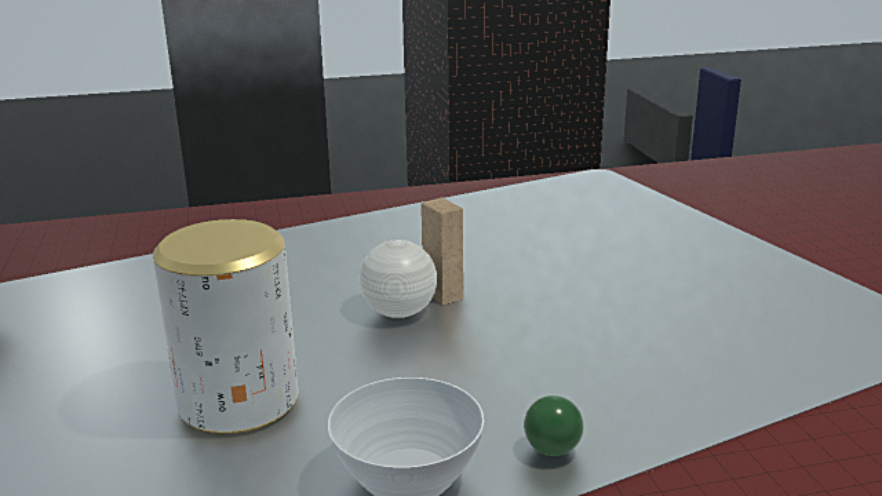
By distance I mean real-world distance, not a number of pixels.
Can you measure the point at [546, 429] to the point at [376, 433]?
96 mm
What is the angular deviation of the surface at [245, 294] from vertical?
0°
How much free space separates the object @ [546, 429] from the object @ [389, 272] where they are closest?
148 mm
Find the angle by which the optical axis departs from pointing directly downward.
66°
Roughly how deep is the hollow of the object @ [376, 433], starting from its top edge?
36 mm
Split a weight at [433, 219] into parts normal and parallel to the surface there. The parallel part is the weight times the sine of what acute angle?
89°
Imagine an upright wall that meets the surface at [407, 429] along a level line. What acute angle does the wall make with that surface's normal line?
58°
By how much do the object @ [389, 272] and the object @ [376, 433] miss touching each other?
123 mm
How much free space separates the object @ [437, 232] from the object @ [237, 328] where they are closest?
143 mm
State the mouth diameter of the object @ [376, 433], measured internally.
80 mm
